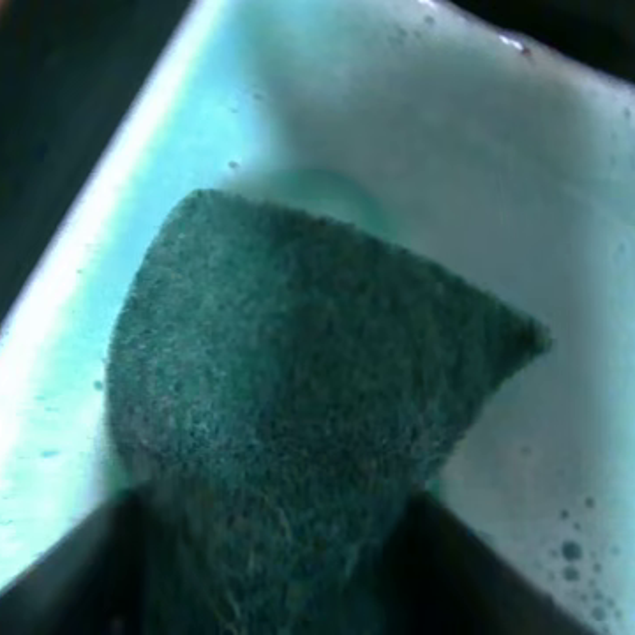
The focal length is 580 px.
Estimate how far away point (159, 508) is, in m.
0.089
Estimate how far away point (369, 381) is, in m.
0.089
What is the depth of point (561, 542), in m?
0.107
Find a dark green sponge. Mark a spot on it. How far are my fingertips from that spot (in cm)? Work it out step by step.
Where the fingertips would meet: pixel (268, 521), depth ~ 9.5 cm
Dark green sponge: pixel (288, 371), depth ~ 8.9 cm
Ahead = object depth - fingertip depth = 8.9 - 9.5 = -0.6 cm
Right of the fingertips ~ 0.3 cm
Down from the fingertips ~ -2.6 cm
Straight-line distance = sqrt(ahead**2 + right**2 + down**2) = sqrt((-0.6)**2 + 0.3**2 + (-2.6)**2) = 2.7 cm
